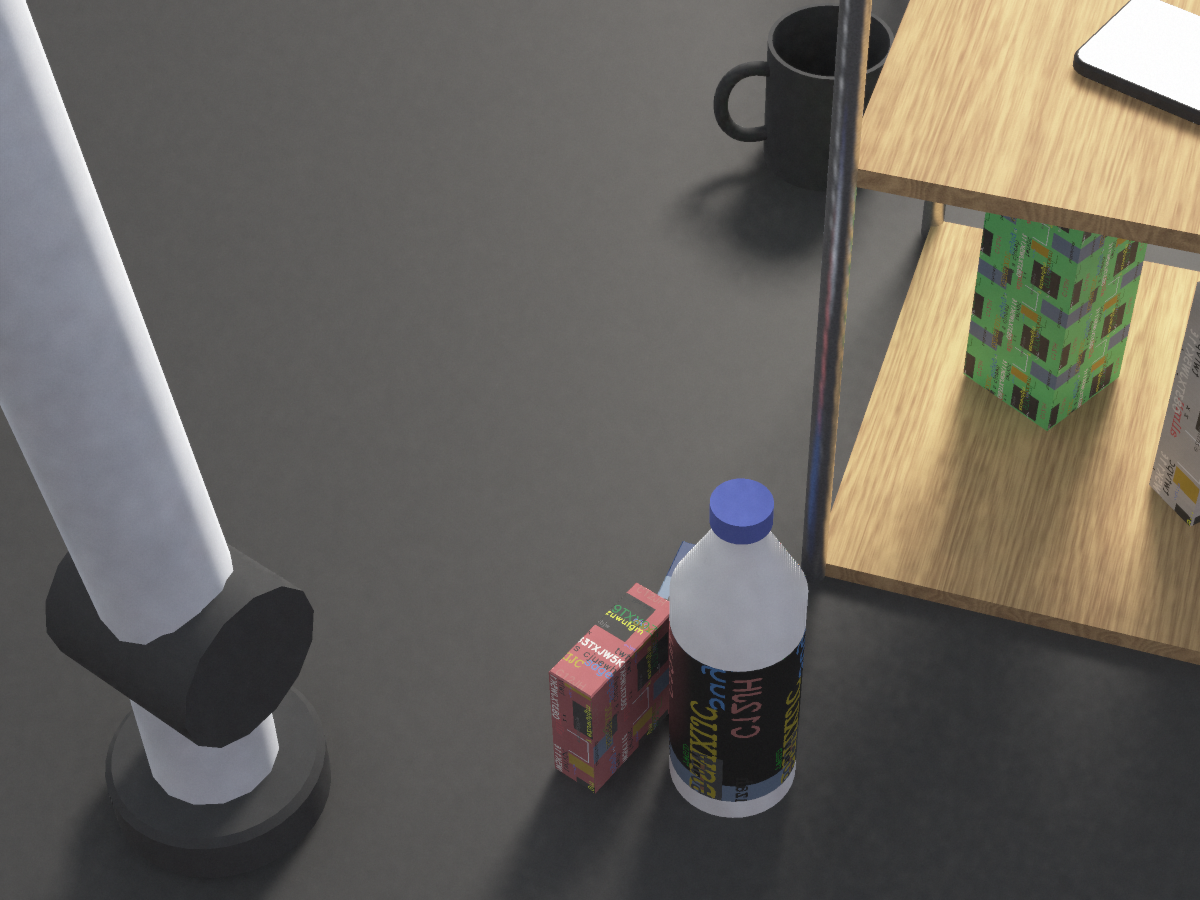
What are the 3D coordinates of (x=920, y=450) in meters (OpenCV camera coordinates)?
(0.193, 0.000, 1.317)

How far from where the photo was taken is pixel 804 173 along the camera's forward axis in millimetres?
1492

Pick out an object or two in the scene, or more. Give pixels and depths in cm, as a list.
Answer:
- bottle (736, 659): 105.6 cm

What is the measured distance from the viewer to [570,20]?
1.639m

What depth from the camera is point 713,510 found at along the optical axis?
102.0cm

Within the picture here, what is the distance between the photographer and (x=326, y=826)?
1158 millimetres

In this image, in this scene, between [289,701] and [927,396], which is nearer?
[289,701]

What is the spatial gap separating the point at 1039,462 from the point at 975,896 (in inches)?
11.76

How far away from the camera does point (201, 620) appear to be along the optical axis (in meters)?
1.017

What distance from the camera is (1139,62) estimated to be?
1.082m

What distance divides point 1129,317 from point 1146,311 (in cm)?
8.6

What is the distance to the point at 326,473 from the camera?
52.39 inches

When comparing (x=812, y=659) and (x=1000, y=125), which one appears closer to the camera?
(x=1000, y=125)

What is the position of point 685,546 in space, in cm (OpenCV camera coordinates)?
(4.9, 5.5, 125.0)

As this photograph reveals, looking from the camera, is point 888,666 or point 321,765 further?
point 888,666

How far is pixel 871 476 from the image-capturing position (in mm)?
1304

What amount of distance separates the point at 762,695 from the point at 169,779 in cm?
30.6

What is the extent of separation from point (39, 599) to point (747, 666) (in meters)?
0.448
